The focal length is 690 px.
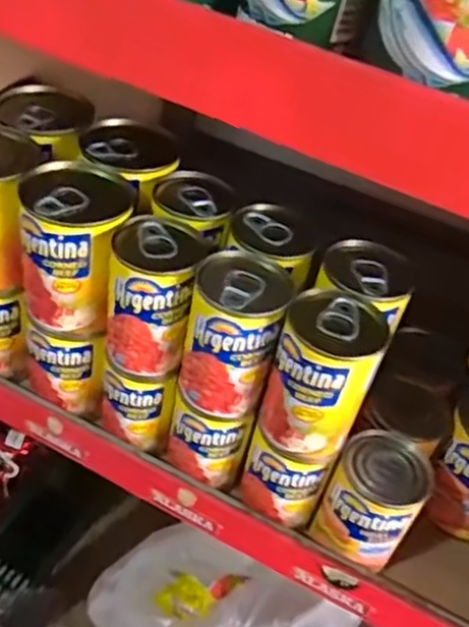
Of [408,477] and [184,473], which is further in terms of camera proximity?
[184,473]

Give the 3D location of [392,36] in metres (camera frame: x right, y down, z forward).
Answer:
(0.058, -0.102, 0.261)

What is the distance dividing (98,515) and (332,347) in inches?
31.77

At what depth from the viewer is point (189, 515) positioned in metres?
0.457

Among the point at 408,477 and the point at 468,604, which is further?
the point at 468,604

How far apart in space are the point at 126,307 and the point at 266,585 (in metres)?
0.472

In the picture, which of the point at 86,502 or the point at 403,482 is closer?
the point at 403,482

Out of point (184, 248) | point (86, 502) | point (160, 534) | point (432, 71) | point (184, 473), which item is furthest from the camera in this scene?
point (86, 502)

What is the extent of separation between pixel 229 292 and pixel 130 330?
0.068m

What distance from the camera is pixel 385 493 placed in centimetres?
40.3

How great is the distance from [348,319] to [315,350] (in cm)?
2.9

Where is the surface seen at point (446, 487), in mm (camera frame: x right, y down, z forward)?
(140, 115, 459)

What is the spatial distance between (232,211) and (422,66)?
0.180 m

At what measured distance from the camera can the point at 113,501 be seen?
1.061 m

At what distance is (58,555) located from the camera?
3.396ft

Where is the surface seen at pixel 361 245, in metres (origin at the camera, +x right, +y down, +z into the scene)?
(0.074, -0.039, 0.408)

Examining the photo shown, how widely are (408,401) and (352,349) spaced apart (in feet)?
0.401

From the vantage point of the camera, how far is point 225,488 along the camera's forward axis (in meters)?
0.467

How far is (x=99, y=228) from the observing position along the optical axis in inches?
15.12

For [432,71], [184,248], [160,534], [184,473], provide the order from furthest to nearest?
1. [160,534]
2. [184,473]
3. [184,248]
4. [432,71]

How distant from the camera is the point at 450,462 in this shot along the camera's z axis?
45.2cm

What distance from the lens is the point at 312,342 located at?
0.355 m

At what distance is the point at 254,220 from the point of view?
0.419 metres
